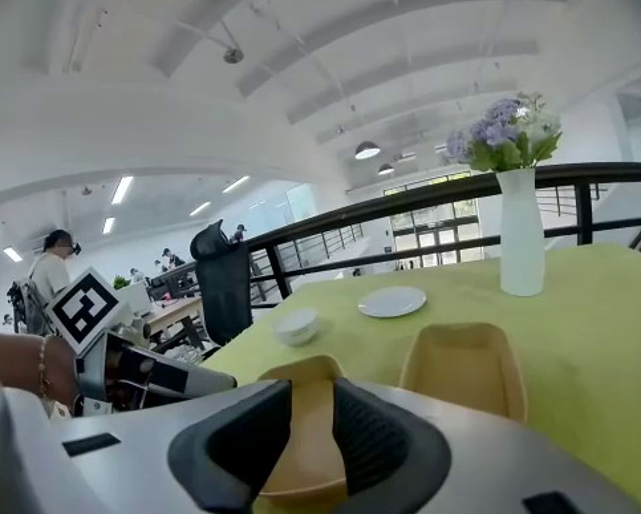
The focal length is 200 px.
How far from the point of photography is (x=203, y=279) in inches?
40.97

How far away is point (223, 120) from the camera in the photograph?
2708 millimetres

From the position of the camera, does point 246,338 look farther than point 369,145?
No

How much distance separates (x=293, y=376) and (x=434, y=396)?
0.591 feet

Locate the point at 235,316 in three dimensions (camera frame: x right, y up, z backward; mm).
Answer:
(-421, -292, -912)

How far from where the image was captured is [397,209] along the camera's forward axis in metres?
0.722

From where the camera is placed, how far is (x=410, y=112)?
3960 mm

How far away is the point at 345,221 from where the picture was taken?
2.676 ft

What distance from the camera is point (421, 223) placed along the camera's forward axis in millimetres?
5085

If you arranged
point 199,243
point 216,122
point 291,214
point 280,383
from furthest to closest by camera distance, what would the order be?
point 291,214 > point 216,122 > point 199,243 > point 280,383

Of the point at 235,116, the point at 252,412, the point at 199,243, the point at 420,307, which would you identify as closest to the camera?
the point at 252,412

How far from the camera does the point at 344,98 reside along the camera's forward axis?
11.662ft

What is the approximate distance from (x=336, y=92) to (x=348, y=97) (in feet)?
0.916

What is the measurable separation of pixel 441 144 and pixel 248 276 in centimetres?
589.0

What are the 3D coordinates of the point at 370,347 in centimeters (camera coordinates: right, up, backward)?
(8.5, -14.8, -30.7)

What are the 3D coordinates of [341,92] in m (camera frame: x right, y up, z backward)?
(0.447, 3.267, -3.414)

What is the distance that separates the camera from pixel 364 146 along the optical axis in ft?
12.426

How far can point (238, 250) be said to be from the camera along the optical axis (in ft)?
3.003

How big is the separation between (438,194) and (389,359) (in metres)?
0.602

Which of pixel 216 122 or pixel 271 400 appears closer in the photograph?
pixel 271 400

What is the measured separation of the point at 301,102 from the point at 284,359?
4781 mm

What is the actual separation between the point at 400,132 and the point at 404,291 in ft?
17.819

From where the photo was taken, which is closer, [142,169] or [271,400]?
[271,400]
